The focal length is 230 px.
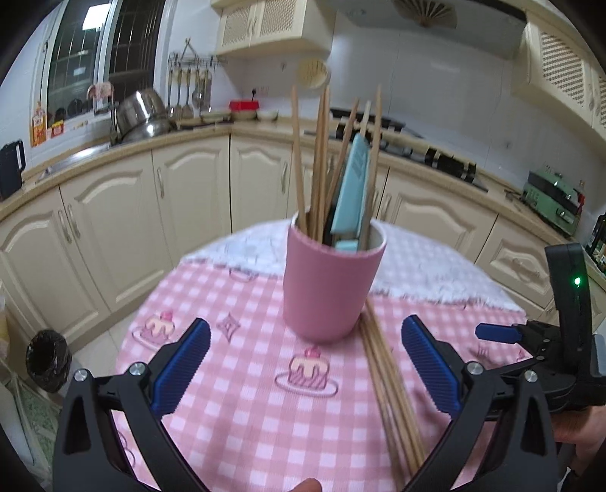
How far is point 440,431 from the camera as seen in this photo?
13.8 centimetres

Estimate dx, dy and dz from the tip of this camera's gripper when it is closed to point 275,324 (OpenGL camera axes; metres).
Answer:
(-0.030, -0.039, -0.102)

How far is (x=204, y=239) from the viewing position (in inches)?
48.03

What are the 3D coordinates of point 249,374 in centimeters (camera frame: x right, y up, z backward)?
(-5.0, -10.7, -18.2)

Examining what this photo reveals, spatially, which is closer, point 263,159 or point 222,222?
point 263,159

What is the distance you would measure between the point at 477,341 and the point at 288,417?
246mm

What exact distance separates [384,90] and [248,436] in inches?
57.44

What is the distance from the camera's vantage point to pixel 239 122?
1.280 meters

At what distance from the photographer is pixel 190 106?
1.223 meters

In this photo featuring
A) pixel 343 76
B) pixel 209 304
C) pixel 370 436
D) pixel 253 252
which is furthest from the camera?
pixel 343 76

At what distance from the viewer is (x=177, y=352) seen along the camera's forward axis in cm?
7.9

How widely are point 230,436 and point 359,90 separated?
150.4 centimetres

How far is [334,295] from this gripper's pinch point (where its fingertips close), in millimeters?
56

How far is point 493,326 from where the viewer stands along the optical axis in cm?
18.1

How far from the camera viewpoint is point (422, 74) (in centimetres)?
85.2

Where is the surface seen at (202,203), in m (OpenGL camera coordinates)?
(-0.532, 0.261, -1.107)

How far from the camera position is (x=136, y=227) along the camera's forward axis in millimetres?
821

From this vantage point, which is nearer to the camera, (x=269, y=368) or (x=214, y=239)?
(x=269, y=368)

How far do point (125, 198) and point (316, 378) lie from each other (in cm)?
97.6

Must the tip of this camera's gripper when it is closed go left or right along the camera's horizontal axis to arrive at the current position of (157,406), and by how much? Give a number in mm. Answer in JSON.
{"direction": "left", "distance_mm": 49}

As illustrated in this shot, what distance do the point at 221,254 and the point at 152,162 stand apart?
0.790 meters

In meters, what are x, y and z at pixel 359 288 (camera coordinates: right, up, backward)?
(0.043, -0.028, -0.184)

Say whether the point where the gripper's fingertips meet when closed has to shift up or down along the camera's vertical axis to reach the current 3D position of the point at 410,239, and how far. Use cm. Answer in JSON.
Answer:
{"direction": "up", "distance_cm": 6.0}

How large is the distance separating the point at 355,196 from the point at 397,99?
1.218 meters

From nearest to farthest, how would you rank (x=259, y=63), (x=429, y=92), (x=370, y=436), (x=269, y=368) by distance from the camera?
1. (x=370, y=436)
2. (x=269, y=368)
3. (x=429, y=92)
4. (x=259, y=63)

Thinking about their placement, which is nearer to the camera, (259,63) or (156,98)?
(156,98)

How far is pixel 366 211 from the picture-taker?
0.684 ft
